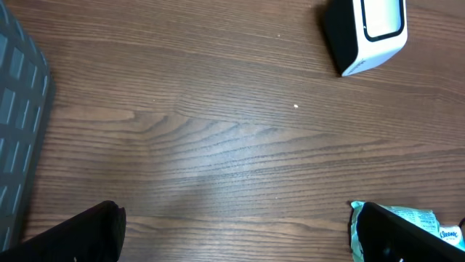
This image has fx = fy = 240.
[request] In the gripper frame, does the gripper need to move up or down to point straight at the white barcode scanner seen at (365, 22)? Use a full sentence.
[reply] In the tool frame, pointing straight at the white barcode scanner seen at (365, 22) requires the gripper to move up.
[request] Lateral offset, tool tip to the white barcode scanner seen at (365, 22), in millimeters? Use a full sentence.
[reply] The lateral offset of the white barcode scanner seen at (365, 22) from the gripper fingertips is 172 millimeters to the right.
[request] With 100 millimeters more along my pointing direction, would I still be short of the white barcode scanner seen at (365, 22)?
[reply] yep
